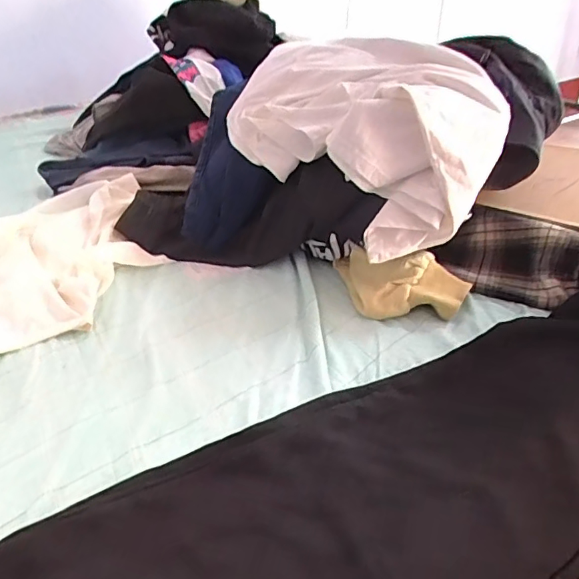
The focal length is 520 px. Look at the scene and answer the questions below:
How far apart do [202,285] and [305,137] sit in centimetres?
24.9

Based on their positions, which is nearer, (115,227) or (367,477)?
(367,477)

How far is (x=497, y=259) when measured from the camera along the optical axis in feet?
2.359

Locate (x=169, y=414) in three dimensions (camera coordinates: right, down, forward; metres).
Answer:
(-0.123, 0.128, 0.537)

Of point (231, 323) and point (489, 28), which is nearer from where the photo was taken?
point (231, 323)

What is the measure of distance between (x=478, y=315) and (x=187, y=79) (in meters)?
0.755

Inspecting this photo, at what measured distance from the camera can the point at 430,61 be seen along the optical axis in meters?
0.702

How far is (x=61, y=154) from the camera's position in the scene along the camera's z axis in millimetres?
1208

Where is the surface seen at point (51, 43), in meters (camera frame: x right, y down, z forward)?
(-0.710, -0.734, 1.567)

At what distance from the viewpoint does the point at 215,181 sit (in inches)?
30.42

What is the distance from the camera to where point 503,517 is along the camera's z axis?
1.494 ft

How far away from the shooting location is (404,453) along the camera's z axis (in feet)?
1.594

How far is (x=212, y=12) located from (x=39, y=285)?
0.747 metres

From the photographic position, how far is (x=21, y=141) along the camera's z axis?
1241 millimetres

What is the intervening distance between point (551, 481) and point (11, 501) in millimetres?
486

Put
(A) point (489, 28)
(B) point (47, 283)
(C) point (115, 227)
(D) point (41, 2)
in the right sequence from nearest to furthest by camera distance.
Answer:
(B) point (47, 283) < (C) point (115, 227) < (D) point (41, 2) < (A) point (489, 28)

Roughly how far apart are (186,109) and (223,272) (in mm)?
458

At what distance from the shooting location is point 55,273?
0.740 meters

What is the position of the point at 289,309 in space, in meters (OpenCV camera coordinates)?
(0.000, 0.026, 0.677)

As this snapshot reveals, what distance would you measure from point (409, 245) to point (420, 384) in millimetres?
188

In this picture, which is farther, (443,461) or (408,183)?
(408,183)

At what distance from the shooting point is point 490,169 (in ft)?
2.079

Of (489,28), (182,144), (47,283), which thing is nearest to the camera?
(47,283)
